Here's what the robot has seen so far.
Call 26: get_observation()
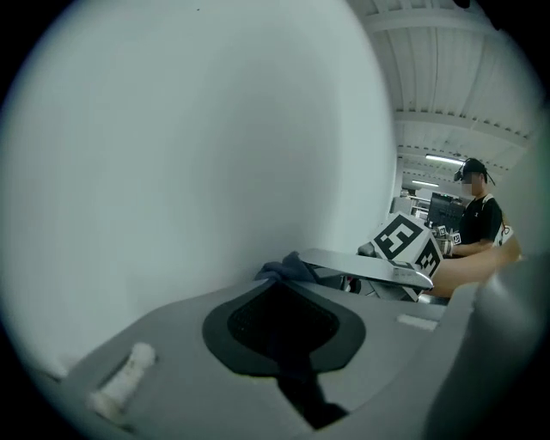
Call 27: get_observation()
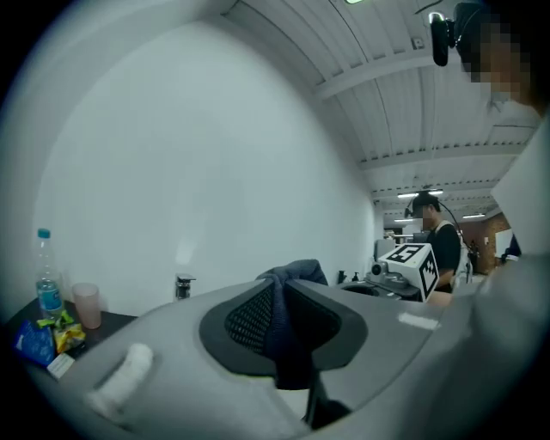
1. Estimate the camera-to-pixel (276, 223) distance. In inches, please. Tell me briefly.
Maybe 24.8 inches.
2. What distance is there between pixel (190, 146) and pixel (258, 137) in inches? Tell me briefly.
13.1 inches or so.
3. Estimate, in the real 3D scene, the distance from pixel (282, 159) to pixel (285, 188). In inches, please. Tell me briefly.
About 6.7 inches, straight-line.
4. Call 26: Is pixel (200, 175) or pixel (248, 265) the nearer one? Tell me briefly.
Pixel (200, 175) is closer to the camera.
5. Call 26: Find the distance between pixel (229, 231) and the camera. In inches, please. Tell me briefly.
I'd say 4.4 inches.
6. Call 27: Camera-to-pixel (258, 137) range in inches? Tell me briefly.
Around 22.8 inches.
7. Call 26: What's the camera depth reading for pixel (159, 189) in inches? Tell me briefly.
About 2.6 inches from the camera.
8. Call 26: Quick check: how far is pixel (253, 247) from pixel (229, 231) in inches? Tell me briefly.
1.3 inches
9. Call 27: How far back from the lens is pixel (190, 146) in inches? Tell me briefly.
The depth is 14.5 inches.
